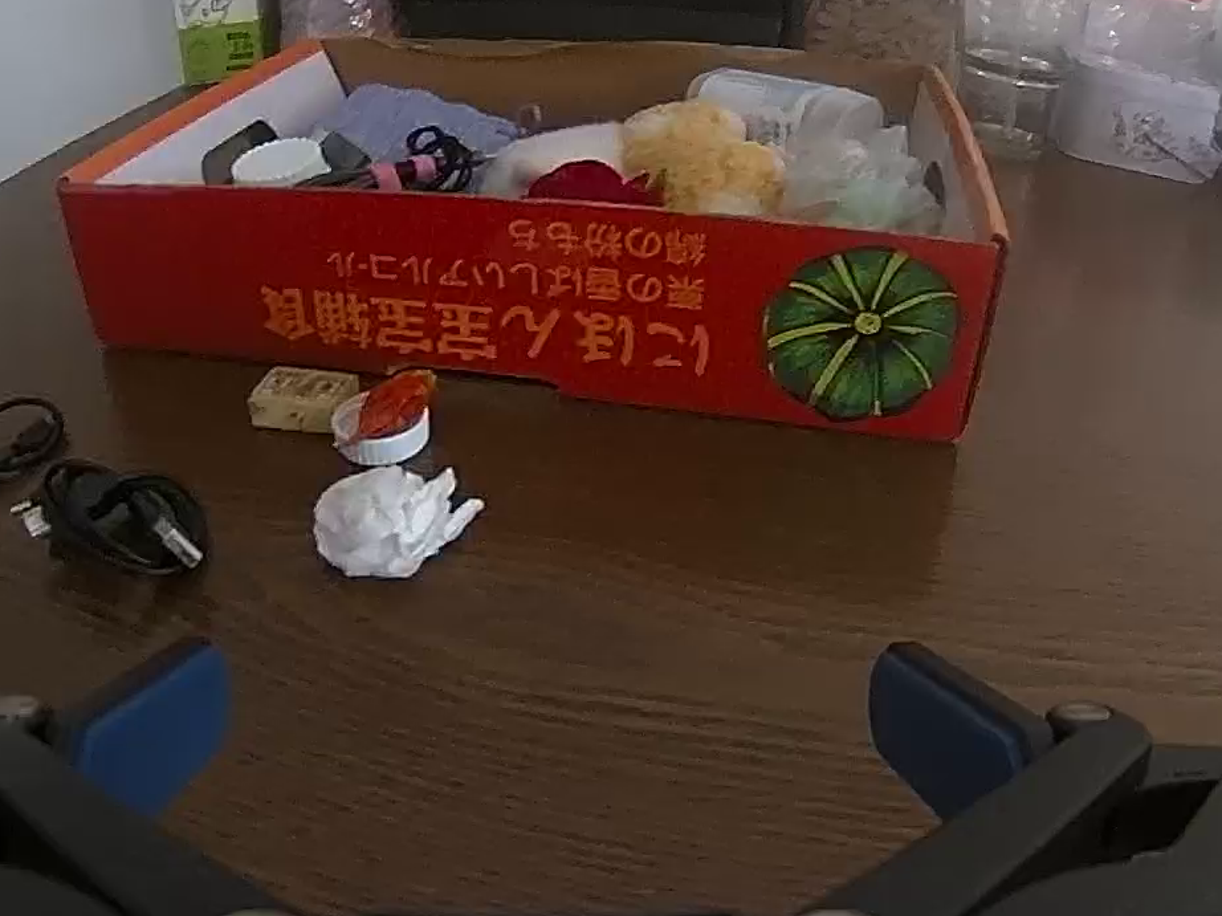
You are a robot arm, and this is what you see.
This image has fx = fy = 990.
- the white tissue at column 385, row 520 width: 2.9 cm.
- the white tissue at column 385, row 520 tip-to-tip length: 4.2 cm.
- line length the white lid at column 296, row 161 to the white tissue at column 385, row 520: 19.2 cm.
